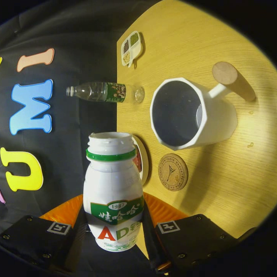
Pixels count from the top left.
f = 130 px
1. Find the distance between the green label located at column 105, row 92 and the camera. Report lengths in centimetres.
30.0 centimetres
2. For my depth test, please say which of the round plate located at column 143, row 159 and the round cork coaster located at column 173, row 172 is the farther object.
The round plate
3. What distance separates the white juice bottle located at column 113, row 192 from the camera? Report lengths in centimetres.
8.7 centimetres
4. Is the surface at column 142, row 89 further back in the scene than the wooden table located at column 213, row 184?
Yep
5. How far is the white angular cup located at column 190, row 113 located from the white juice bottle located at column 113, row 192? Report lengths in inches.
6.0 inches
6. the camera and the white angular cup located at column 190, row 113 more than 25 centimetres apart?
Nope
